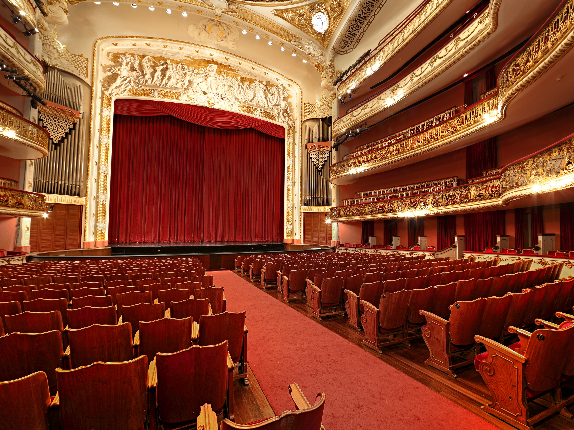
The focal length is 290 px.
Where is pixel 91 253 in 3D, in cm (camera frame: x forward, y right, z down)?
(1134, -753, 149)

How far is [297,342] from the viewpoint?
324cm

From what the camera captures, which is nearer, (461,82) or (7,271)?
(7,271)

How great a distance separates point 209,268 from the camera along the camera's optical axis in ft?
31.6

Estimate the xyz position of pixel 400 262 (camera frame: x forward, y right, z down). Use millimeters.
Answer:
(6887, 2739, 1138)

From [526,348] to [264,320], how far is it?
2.93 m

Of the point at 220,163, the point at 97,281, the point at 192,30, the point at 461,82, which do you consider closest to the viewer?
the point at 97,281

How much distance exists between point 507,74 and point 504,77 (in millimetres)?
135

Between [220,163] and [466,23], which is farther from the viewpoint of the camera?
[220,163]

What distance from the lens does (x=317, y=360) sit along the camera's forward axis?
2.78 m

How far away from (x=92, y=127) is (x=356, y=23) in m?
12.8

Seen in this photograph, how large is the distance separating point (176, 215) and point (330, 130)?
952 centimetres

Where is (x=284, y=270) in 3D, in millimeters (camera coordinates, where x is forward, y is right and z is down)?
(5737, -33, 1107)

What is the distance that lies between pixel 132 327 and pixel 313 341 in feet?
6.11

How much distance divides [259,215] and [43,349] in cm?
1477

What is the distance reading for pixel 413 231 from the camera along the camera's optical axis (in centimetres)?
1295

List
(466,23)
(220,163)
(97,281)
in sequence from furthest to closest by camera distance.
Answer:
(220,163)
(466,23)
(97,281)

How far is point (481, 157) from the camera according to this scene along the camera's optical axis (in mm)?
10271

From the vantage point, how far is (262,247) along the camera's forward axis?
1360cm

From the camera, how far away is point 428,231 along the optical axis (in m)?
12.4

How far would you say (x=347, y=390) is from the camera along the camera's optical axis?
2.25 metres

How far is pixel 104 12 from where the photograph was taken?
12.0 metres

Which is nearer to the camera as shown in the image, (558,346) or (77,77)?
(558,346)
